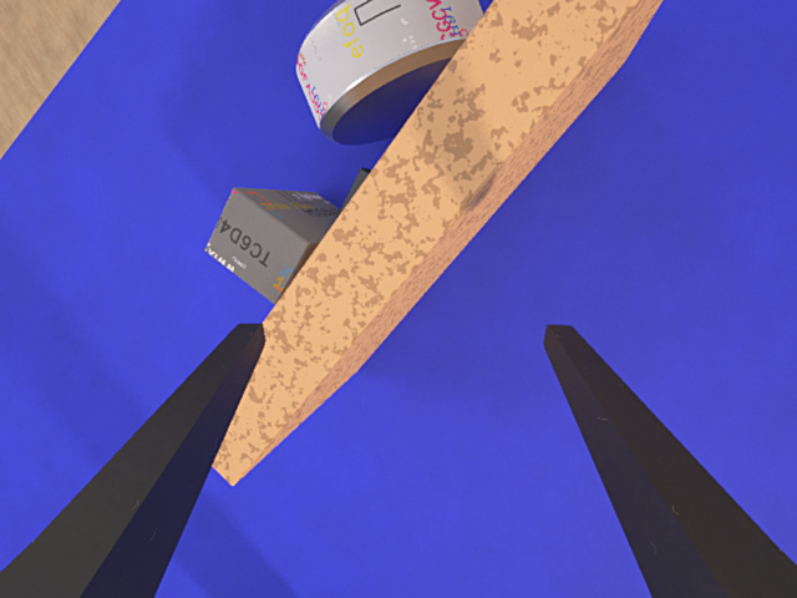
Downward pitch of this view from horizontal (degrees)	69
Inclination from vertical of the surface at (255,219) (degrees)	90
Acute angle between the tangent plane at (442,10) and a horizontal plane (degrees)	43
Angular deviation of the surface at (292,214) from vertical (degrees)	0
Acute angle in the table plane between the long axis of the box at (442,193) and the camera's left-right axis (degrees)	51
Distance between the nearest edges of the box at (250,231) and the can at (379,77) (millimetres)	37
